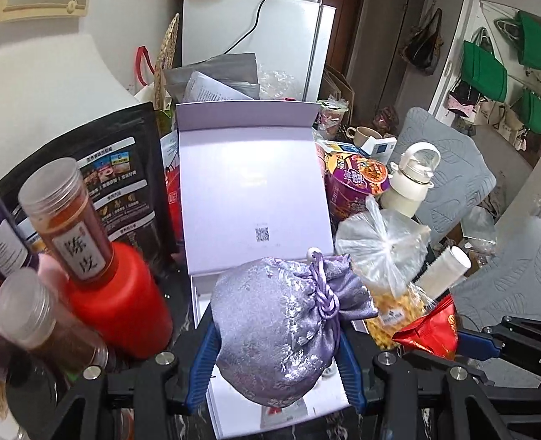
The spot at 261,231 is how far from the camera (cm)?

37 cm

The spot at 100,423 is how far from the camera (cm)?

4 cm

The spot at 322,88 is how far from the camera (cm)?

94 cm

The spot at 314,274 is how far from the camera (cm)?

10 cm

The spot at 458,107 is how far from the camera (cm)?

129 cm

The spot at 115,269 is how far from the camera (cm)?

22 cm

